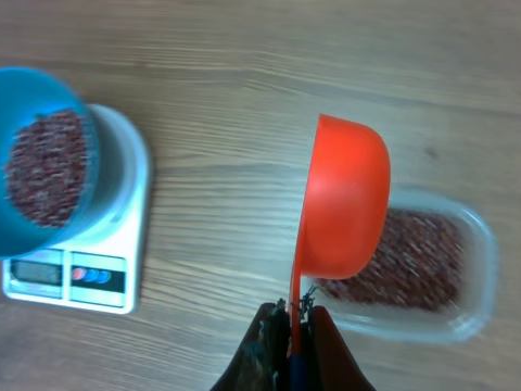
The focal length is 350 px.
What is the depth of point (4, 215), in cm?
34.8
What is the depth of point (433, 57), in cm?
36.7
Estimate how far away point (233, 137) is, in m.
0.386
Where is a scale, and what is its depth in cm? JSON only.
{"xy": [81, 275], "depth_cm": 37.5}
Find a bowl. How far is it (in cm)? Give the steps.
Position in the image: (11, 93)
Edge pixels: (29, 68), (29, 252)
Apparent size = 252 - 68 = 184 px
Physical size ≈ 16.4 cm
Distance from the camera = focal length · physical size / apparent size = 350 · 16.4 / 184 = 31.2 cm
